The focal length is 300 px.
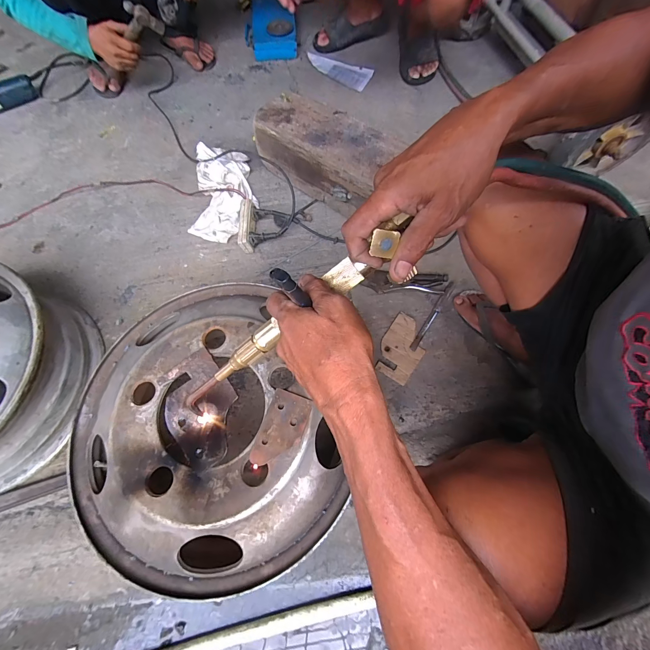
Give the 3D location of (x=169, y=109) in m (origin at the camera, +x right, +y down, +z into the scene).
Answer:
(-0.511, -0.707, 0.979)

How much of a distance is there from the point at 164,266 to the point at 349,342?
0.706 metres

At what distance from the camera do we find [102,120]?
0.972 meters

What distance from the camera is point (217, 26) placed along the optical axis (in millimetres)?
1151

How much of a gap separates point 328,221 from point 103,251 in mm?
594

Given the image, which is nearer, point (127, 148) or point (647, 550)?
point (647, 550)

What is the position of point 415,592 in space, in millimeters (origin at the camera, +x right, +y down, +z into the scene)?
(51, 151, 168)

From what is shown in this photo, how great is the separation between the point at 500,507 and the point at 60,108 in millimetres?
1556

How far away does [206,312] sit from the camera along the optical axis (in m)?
0.481

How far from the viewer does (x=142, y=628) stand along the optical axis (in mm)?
489

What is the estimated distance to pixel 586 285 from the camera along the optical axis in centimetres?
37.0

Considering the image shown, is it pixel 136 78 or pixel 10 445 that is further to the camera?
pixel 136 78

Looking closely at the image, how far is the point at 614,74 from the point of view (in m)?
0.251

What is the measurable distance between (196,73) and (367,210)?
1.257 metres

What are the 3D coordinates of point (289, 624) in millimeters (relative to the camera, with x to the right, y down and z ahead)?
(-56, 475, 472)

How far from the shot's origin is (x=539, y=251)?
369mm

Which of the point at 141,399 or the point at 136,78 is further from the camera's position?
the point at 136,78

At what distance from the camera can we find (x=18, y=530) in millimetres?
542

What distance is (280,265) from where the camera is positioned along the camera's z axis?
2.442 feet

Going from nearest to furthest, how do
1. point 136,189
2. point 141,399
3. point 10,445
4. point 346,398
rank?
point 346,398
point 141,399
point 10,445
point 136,189

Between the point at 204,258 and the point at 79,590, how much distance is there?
2.220 feet

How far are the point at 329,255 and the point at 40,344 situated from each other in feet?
1.949

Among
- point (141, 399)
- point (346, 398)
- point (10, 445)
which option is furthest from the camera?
point (10, 445)
